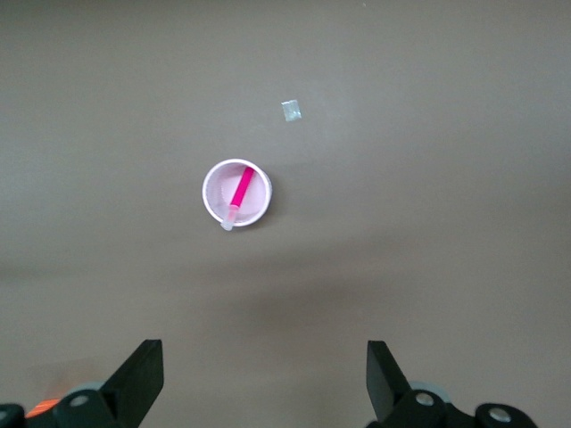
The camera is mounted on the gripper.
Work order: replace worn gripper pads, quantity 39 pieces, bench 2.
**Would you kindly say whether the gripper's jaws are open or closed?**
Open

**Please report the distance between the lens and the small pale scrap located at [290, 111].**
Its depth is about 53.0 cm.

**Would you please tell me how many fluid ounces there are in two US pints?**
There are 32 US fluid ounces in two US pints.

**how far away is pixel [432, 355] from the small pale scrap located at [290, 111]**
About 46.6 cm, straight-line.

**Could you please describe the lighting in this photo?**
Dim and soft, with faint shadows

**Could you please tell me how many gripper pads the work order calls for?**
39 pieces

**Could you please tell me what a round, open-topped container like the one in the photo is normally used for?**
It is normally used for holding liquids or small items.

